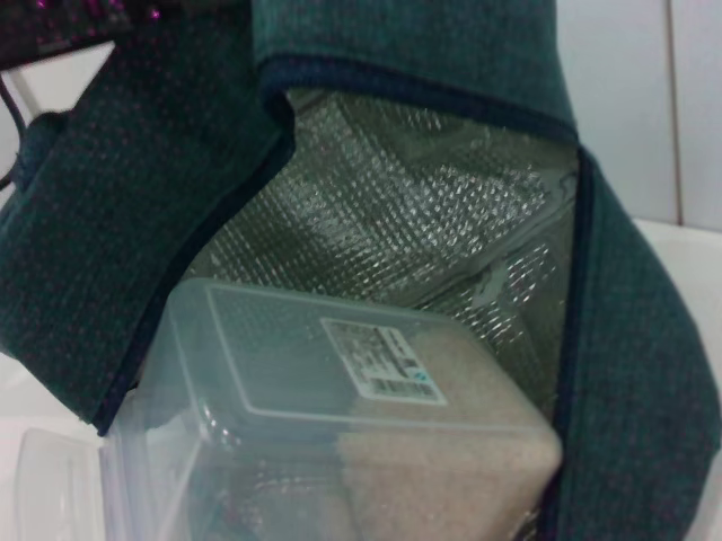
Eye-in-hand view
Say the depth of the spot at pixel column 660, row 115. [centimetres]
31.5
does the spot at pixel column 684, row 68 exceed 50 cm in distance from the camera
no
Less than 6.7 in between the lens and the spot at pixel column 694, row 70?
no
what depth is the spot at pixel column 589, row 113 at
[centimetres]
34.3
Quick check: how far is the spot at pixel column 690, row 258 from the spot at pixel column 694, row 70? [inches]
3.5
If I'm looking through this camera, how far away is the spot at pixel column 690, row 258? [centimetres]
33.1
